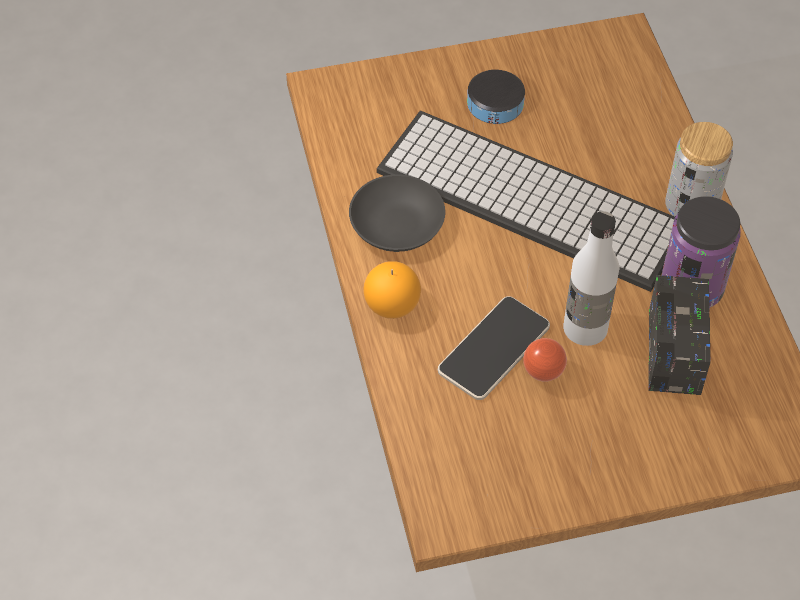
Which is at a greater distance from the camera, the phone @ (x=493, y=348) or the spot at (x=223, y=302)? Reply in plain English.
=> Looks like the spot at (x=223, y=302).
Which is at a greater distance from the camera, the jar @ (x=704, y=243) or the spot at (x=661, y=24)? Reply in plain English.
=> Looks like the spot at (x=661, y=24).
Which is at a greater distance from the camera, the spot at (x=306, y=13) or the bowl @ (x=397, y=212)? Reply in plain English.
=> Looks like the spot at (x=306, y=13).
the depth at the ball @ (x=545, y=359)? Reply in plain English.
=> About 2.05 m.
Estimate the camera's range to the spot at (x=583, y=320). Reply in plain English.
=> Close to 2.08 m.
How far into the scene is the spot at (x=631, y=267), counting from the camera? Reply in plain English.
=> 2.18 m, roughly.
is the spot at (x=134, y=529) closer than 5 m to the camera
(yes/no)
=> yes
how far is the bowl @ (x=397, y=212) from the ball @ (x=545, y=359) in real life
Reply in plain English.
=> The distance is about 0.34 m.
